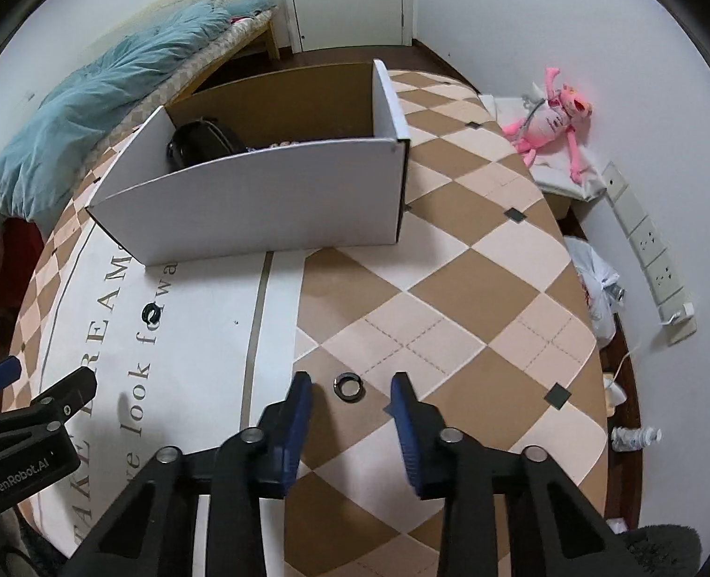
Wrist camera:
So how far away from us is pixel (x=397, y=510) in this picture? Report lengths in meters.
0.099
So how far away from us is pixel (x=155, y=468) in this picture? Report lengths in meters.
0.053
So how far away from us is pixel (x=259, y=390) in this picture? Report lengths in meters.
0.129
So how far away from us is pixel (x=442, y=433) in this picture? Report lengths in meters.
0.074
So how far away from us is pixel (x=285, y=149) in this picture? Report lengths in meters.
0.105
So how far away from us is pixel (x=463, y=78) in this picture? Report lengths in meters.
1.157
